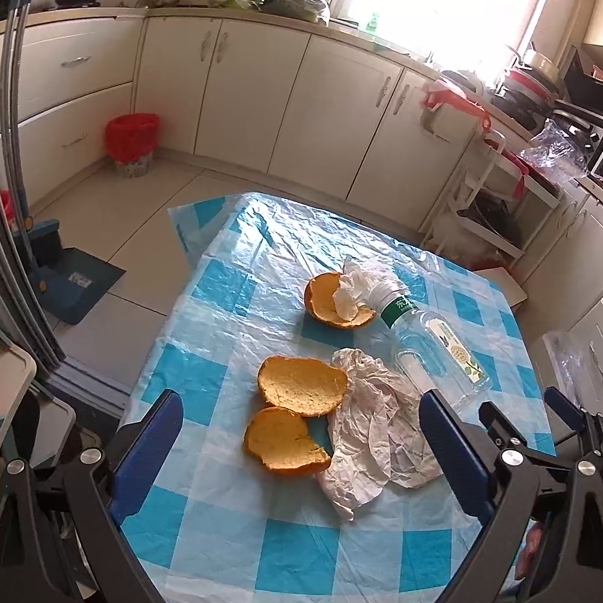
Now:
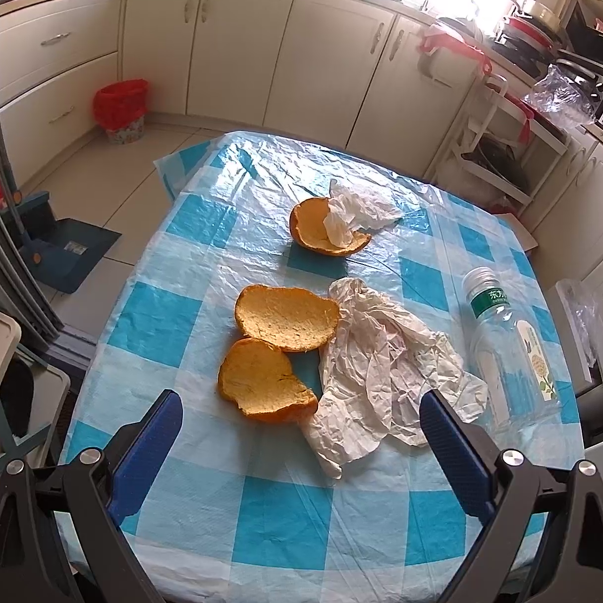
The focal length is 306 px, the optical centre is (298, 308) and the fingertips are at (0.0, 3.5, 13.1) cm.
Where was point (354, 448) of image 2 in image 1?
[362, 494]
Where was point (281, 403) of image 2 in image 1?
[300, 460]
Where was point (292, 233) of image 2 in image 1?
[305, 304]
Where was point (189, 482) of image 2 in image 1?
[215, 523]
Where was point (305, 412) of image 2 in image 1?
[321, 468]
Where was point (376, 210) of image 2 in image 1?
[381, 287]
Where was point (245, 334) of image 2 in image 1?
[267, 401]
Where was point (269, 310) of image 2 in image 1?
[286, 378]
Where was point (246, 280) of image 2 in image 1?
[265, 348]
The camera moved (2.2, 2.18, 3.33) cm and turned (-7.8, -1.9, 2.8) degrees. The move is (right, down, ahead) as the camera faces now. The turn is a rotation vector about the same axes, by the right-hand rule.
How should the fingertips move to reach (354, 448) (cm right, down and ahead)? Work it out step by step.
Match in image 1: (362, 494)
Lens distortion: too large to triangulate
Depth by eye ~ 17.5 cm
Right of the camera ~ 3.5 cm
Down from the camera ~ 8.7 cm
Offset = (right, down, depth) - fingertips = (3.5, 8.7, 17.5) - (0.0, 3.5, 13.1) = (3.5, 5.2, 4.4) cm
Is that point where the fingertips would close? no
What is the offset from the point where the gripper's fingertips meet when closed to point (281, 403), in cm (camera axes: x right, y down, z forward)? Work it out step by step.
Match in image 1: (300, 460)
Lens distortion: large, but it has little effect on this depth
Corrected for the turn = (300, 460) rotated by (7.8, 1.9, -2.8) degrees = (316, 411)
Disparity in x = 316 - 281 = 35 px
Pixels from centre = 316 - 298 = 18 px
Depth = (focal length * move right - pixels from centre * move ahead) / disparity = (306 * 2.2 - 18 * 3.33) / 35 = (673.2 - 59.94) / 35 = 613.26 / 35 = 17.5 cm
Right of the camera ~ -1.0 cm
Down from the camera ~ 5.6 cm
Offset = (right, down, depth) - fingertips = (-1.0, 5.6, 17.5) - (0.0, 3.5, 13.1) = (-1.0, 2.1, 4.4) cm
Is that point where the fingertips would close? no
